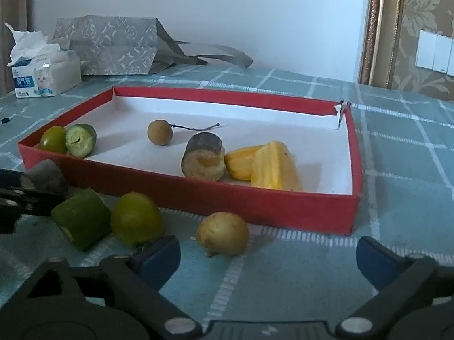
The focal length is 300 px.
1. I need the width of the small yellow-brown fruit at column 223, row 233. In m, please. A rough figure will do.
0.03 meters.
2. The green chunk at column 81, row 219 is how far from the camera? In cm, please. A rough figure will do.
16 centimeters.
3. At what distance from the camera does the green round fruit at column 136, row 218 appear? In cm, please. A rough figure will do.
17 centimeters.
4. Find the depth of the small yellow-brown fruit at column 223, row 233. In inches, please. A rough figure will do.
7 inches.
